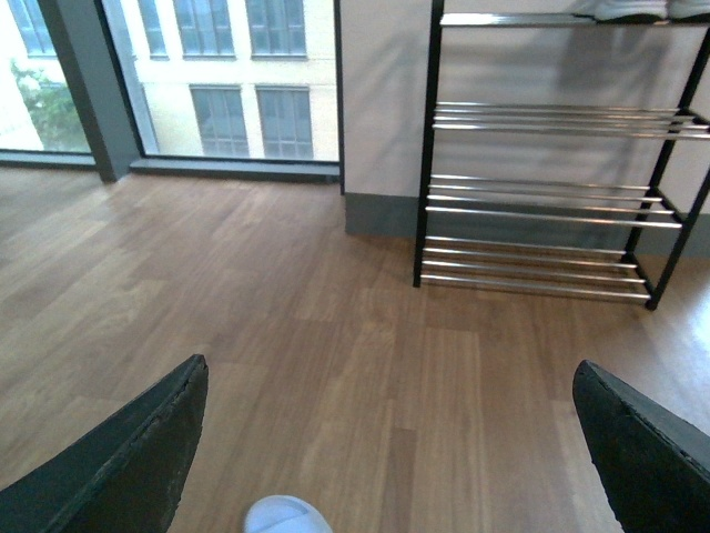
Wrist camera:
Input: Which is closer to the camera if you compare the surface at x=119, y=257 and the surface at x=277, y=399?
Output: surface at x=277, y=399
Input: The surface at x=91, y=38 is how far from the camera? [centimeters] Just the number.
Output: 147.5
Input: If I'm looking through this camera, how far away is the surface at x=494, y=454? [centimeters] Just the number.
Output: 64.9
Input: how far the surface at x=119, y=257 from the surface at x=56, y=272
[centimeters] Just the number.
Output: 14.4
Input: How much is the distance from the surface at x=153, y=291 to the surface at x=391, y=289? [centimeters] Just the number.
Output: 54.3
